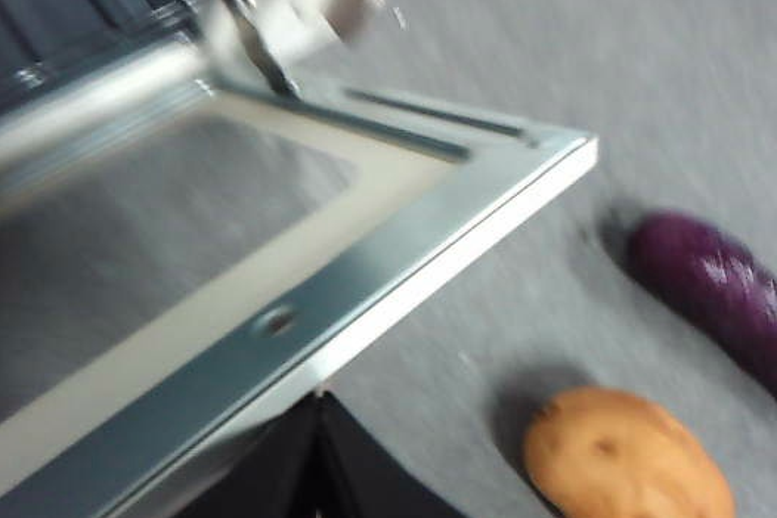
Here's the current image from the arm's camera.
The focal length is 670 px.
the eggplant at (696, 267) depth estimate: 0.35 m
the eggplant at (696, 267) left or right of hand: Right
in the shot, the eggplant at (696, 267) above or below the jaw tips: Above
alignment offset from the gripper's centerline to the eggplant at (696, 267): 0.19 m right; 0.04 m down
